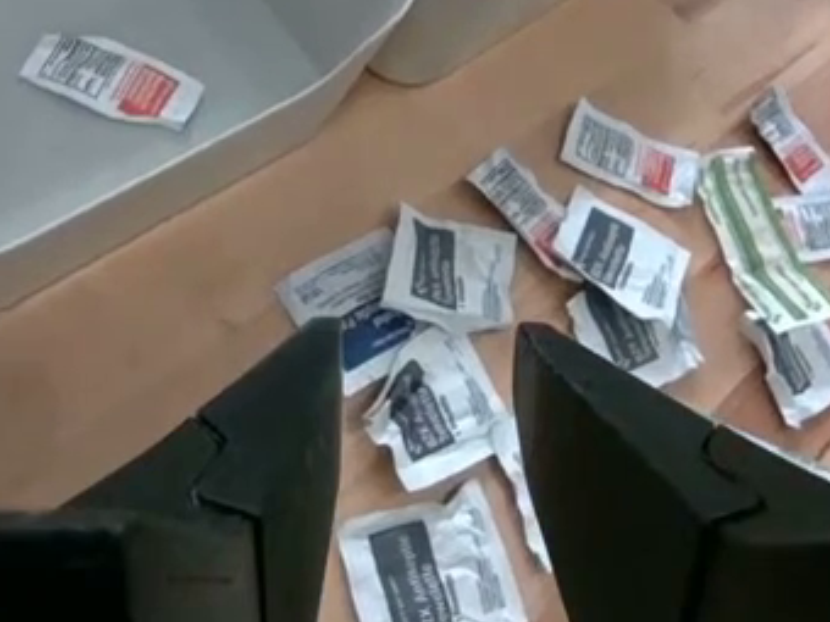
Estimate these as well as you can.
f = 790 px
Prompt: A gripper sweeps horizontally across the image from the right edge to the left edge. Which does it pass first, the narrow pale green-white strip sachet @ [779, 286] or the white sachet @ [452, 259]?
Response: The narrow pale green-white strip sachet

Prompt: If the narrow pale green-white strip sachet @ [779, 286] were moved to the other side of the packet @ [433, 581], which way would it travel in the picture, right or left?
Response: Left

